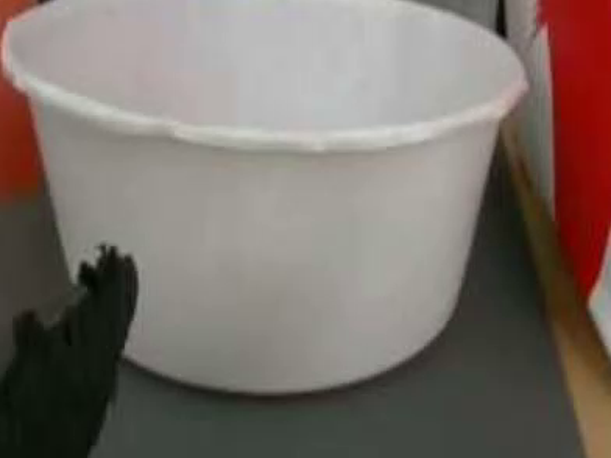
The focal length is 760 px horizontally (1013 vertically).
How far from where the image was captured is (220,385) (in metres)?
0.306

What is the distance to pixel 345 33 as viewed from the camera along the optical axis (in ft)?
1.478

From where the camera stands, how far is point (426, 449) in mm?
293

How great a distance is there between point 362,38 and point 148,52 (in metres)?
0.120

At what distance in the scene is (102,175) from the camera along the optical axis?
11.30 inches

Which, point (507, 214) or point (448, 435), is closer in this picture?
point (448, 435)

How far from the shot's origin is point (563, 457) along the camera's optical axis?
11.54 inches

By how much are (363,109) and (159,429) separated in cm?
20.8

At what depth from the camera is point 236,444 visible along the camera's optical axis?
290 millimetres

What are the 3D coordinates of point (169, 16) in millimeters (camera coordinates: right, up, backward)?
(-75, 89, -438)

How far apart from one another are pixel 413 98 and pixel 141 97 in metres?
0.151

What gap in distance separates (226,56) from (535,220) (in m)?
0.205

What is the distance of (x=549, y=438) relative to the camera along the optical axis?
0.301 metres

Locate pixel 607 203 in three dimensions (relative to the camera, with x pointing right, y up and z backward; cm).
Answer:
(13.5, 0.9, -32.5)

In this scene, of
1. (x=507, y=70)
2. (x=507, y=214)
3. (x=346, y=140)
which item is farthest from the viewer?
(x=507, y=214)

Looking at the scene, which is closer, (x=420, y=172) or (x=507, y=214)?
(x=420, y=172)

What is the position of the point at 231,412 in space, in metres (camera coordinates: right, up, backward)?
(-0.029, -0.055, -0.306)

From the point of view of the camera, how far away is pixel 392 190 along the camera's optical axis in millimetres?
280

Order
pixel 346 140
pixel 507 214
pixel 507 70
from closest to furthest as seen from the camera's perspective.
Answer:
pixel 346 140 < pixel 507 70 < pixel 507 214

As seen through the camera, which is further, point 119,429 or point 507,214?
point 507,214

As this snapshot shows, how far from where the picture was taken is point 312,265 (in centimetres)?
28.4

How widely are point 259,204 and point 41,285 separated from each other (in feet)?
0.552

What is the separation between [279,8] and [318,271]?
206 mm
